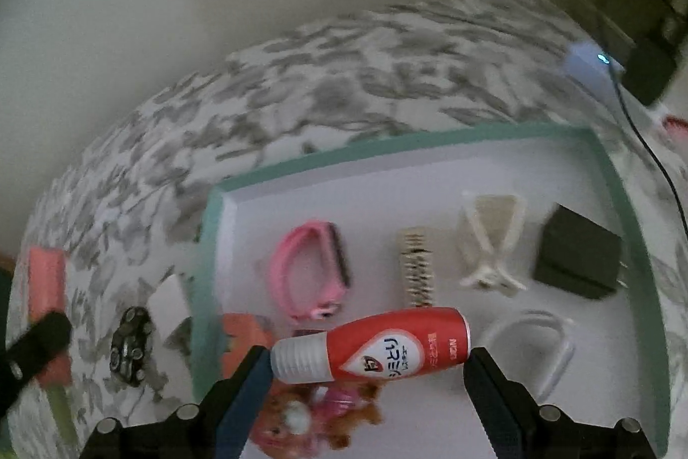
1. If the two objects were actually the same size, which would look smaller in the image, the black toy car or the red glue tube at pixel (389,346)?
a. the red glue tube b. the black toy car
b
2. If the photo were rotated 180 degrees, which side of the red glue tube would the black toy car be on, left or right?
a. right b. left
a
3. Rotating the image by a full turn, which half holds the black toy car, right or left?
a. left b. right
a
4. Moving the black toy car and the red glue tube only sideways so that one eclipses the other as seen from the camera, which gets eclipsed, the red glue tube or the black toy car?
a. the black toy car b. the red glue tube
a
